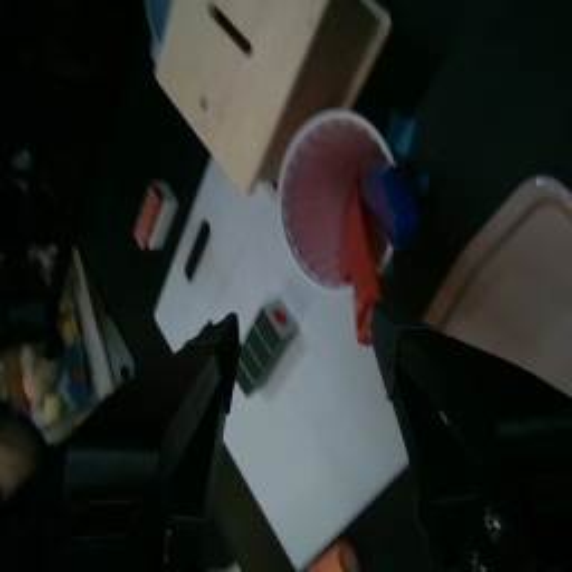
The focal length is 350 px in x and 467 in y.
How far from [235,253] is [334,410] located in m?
0.19

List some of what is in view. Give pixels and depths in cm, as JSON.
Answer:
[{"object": "red cup", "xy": [331, 175], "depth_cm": 29.5}]

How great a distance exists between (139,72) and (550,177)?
1.665 ft

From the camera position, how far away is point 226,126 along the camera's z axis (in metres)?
0.30

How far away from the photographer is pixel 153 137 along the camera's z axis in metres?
0.51

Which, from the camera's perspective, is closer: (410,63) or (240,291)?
(410,63)

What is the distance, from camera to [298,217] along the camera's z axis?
0.968 feet

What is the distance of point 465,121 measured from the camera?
0.28 meters

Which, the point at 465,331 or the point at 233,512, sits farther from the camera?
the point at 233,512

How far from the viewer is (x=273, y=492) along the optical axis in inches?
19.24

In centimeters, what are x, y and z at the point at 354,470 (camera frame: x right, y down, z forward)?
(7.7, 16.0, 40.6)

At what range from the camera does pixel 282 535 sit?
1.618 feet

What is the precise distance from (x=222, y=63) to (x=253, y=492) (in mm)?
429

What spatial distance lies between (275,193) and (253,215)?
1.61 inches

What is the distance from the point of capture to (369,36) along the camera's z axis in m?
0.31

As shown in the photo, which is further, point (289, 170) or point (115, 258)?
point (115, 258)

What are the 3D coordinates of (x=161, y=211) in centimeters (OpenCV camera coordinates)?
(-17.9, -8.0, 49.4)

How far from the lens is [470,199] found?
293 mm
